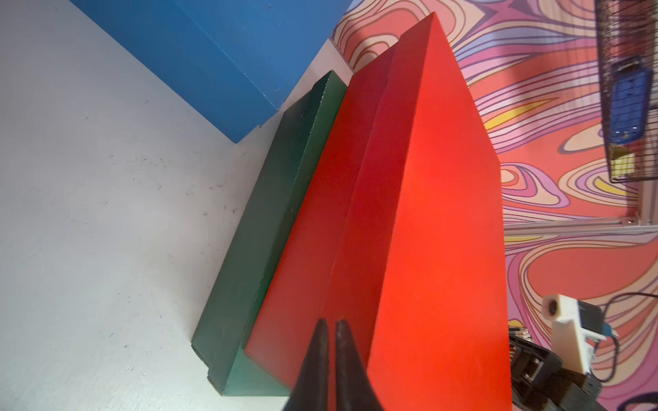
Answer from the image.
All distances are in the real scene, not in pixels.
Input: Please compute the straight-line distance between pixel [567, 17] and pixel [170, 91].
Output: ~633 mm
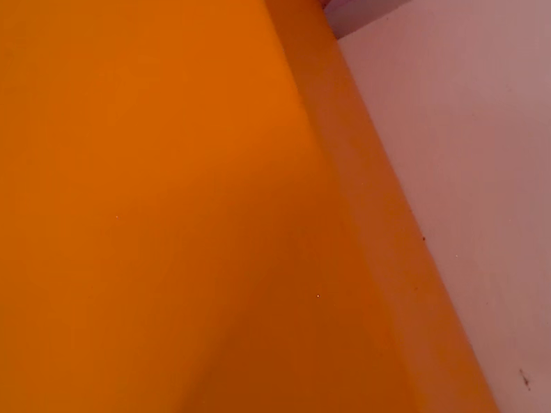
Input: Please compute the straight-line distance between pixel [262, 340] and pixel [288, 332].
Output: ~6 mm
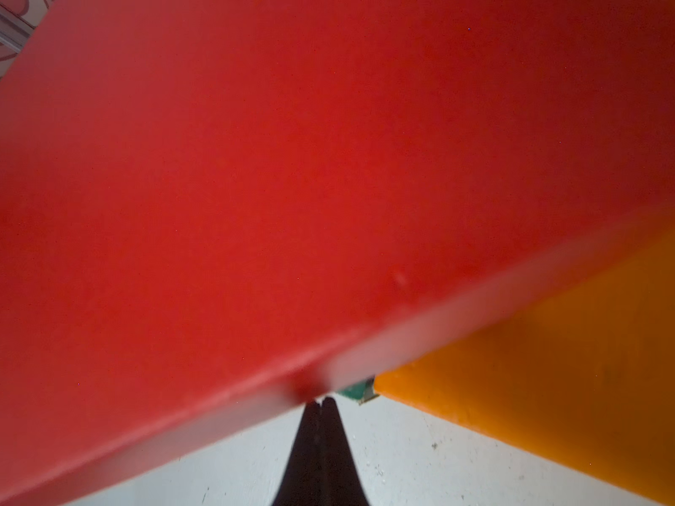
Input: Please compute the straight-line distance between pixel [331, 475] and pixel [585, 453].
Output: ~108 mm
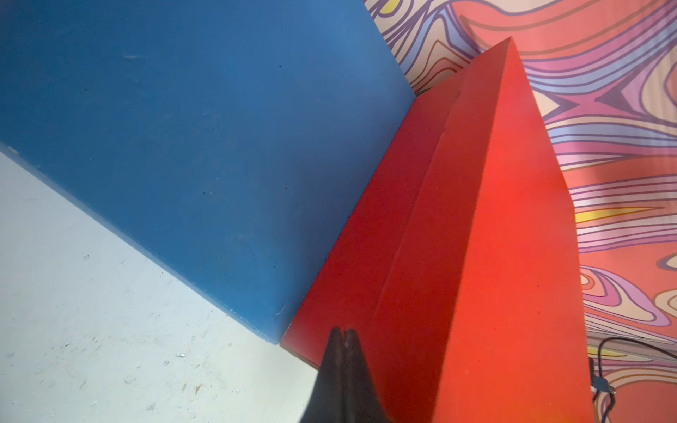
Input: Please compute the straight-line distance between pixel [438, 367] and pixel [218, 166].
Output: ~160 mm
